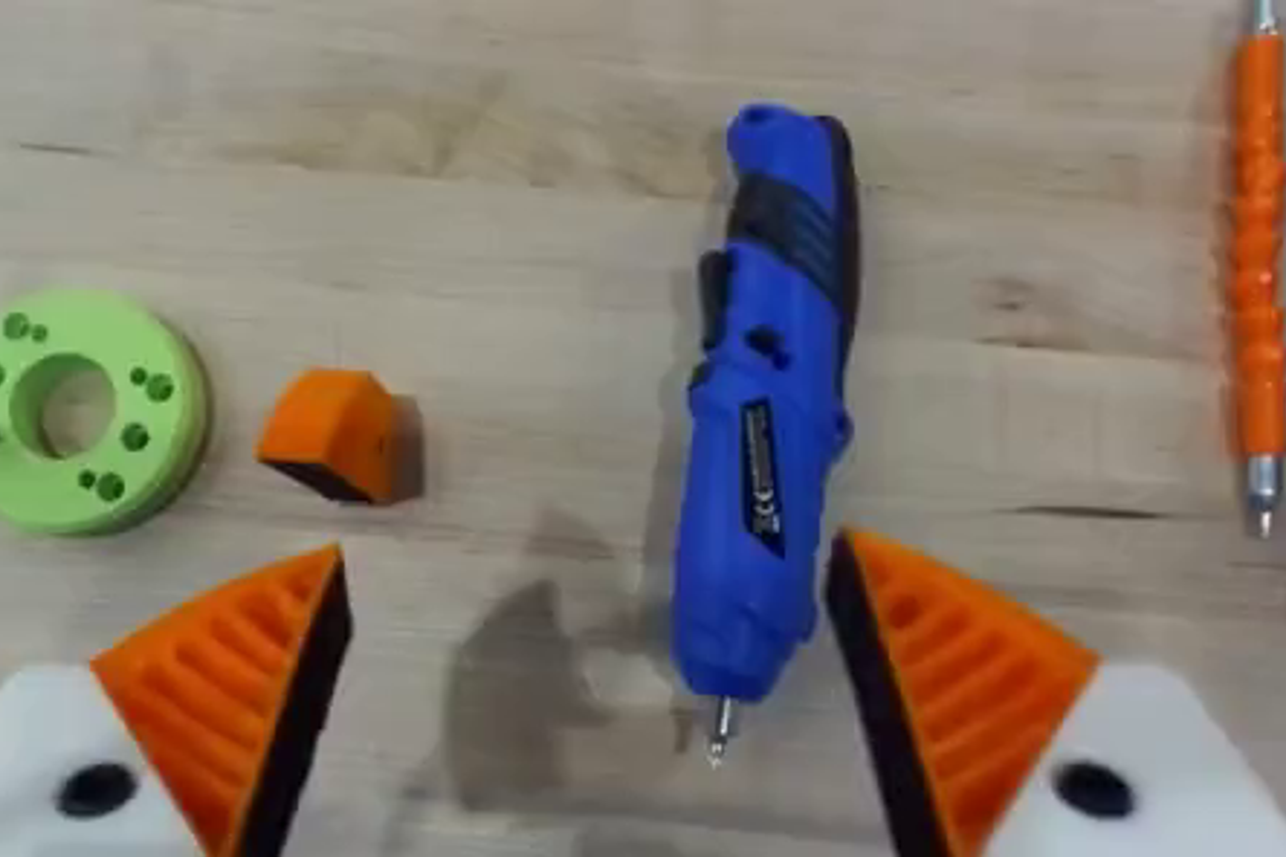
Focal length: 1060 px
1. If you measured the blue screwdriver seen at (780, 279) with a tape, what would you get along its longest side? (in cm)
around 20.2 centimetres
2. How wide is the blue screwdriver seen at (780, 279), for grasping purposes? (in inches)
around 2.0 inches
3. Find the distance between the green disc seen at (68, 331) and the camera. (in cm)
around 37.7 centimetres
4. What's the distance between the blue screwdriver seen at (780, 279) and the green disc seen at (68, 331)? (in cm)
around 25.0 centimetres
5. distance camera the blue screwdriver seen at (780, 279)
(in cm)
around 35.5 centimetres
